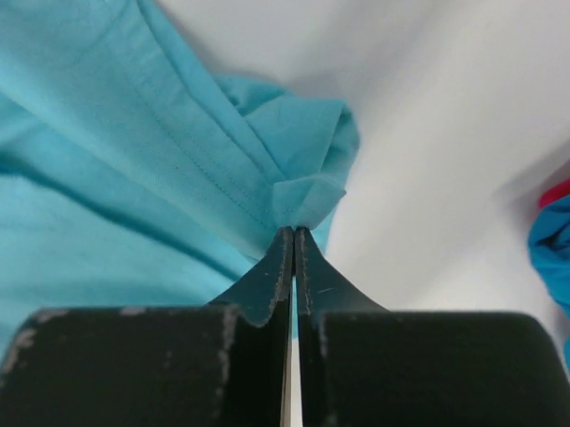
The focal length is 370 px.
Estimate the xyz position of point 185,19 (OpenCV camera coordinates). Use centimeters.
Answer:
(-4.8, -9.3, 17.7)

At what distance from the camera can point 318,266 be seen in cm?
9.8

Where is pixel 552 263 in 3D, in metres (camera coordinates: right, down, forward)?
(0.151, 0.028, 0.201)

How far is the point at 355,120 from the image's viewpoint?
19.2 cm

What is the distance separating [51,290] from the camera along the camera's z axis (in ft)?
0.745

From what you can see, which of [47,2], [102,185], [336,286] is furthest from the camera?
[102,185]

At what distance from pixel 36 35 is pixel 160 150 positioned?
0.074 metres

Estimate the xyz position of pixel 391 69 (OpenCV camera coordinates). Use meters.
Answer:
(0.054, -0.073, 0.185)

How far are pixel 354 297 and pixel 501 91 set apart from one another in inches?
6.70

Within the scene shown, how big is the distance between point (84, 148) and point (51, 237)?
0.201ft

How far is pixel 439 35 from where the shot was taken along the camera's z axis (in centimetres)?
17.9

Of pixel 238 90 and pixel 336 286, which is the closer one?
pixel 336 286

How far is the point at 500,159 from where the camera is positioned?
7.99 inches

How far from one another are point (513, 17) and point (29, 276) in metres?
0.306

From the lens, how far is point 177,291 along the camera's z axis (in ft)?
0.748

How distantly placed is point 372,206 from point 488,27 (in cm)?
10.7

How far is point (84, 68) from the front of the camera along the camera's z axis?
0.611 ft

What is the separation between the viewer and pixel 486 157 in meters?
0.202

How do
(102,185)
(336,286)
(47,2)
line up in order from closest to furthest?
1. (336,286)
2. (47,2)
3. (102,185)

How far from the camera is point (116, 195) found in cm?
21.7

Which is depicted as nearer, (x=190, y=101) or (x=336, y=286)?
(x=336, y=286)

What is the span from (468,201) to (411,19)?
0.104 m
